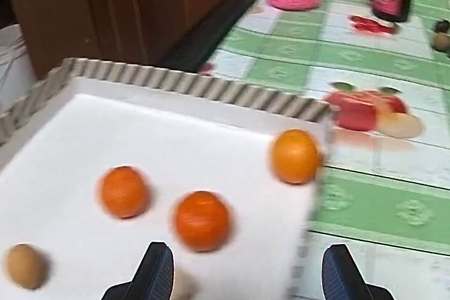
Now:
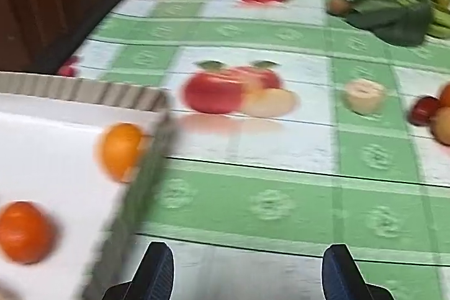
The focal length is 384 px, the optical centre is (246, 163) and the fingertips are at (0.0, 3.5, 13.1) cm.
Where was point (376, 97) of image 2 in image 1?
out of view
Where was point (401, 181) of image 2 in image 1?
out of view
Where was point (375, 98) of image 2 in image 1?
out of view
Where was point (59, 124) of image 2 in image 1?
[211, 124]
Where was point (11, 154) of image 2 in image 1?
[164, 147]
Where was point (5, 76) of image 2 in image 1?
[156, 71]
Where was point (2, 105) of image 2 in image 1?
[147, 99]
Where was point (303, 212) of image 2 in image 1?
[441, 220]
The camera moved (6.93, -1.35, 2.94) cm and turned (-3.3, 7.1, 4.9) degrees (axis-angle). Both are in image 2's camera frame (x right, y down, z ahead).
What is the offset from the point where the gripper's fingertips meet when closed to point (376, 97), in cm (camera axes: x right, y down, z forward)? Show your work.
Same point in image 1: out of view, so can't triangulate
Depth by eye ≈ 26.5 cm
Right of the camera ≈ 9.5 cm
Down from the camera ≈ -4.8 cm
From the fingertips = (right, down, depth) - fingertips = (9.5, -4.8, 26.5) - (0.0, 3.5, 13.1) = (9.5, -8.3, 13.4) cm
Is that point where the fingertips would close? no
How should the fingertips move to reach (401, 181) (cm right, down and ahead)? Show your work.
Same point in image 1: out of view, so can't triangulate
Depth by eye ≈ 23.1 cm
Right of the camera ≈ 9.9 cm
Down from the camera ≈ 1.1 cm
From the fingertips = (right, down, depth) - fingertips = (9.9, 1.1, 23.1) - (0.0, 3.5, 13.1) = (9.9, -2.4, 10.0) cm
Is that point where the fingertips would close? no
